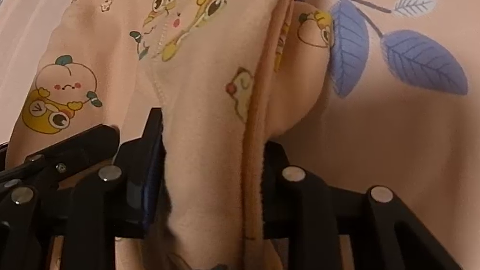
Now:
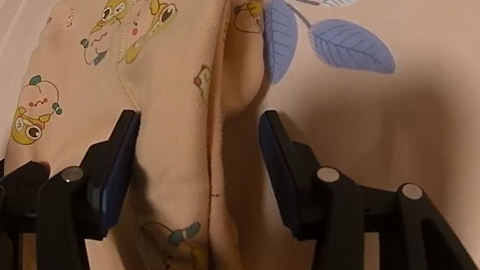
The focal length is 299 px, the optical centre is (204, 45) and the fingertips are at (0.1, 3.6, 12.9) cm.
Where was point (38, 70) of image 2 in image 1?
[67, 50]
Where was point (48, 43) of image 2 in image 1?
[78, 24]
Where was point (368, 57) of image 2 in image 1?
[442, 76]
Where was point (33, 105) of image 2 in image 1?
[60, 88]
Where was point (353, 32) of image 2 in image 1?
[427, 47]
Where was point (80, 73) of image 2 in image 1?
[123, 65]
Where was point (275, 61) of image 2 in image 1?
[344, 72]
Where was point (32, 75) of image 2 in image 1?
[59, 54]
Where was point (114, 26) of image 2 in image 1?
[161, 17]
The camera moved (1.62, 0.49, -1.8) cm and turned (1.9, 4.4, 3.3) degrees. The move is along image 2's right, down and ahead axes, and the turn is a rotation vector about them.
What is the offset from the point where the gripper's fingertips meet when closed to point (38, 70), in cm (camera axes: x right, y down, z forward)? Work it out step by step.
In image 1: (67, 50)
Lens distortion: too large to triangulate
Depth ≈ 17.8 cm
Right of the camera ≈ -11.2 cm
Down from the camera ≈ 1.7 cm
Offset = (right, down, depth) − fingertips = (-11.2, 1.7, 17.8) − (0.1, 3.6, 12.9) = (-11.3, -1.9, 4.9) cm
Between the fingers? no
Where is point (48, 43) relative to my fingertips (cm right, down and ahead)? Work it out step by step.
In image 1: (78, 24)
Lens distortion: too large to triangulate
Depth ≈ 19.0 cm
Right of the camera ≈ -10.9 cm
Down from the camera ≈ -0.2 cm
Offset = (right, down, depth) − fingertips = (-10.9, -0.2, 19.0) − (0.1, 3.6, 12.9) = (-11.0, -3.8, 6.1) cm
Between the fingers? no
